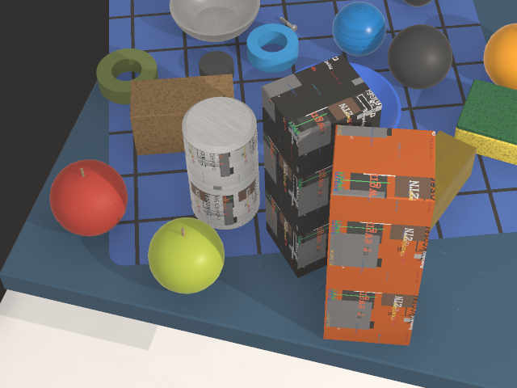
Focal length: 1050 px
Say which is more distant from the camera: the can located at (222, 162) or the ball located at (419, 56). -> The ball.
How far is the box located at (308, 153) to the can located at (222, 162)? -> ~11.2 cm.
Is the box located at (308, 153) located more distant from the camera compared to point (296, 27)? Answer yes or no. -> No.
Which is the more faraway one, point (370, 83) or point (191, 150)? -> Point (370, 83).
How far is the ball located at (419, 56) located from point (370, 83)? -> ~5.9 cm.
i need the depth for point (462, 167) -> ~98.6 cm.
How far is point (401, 274) from where the picture was taken? -> ~83.1 cm.
how about point (508, 149), is it farther than 40 cm from the camera
Answer yes or no. -> Yes.
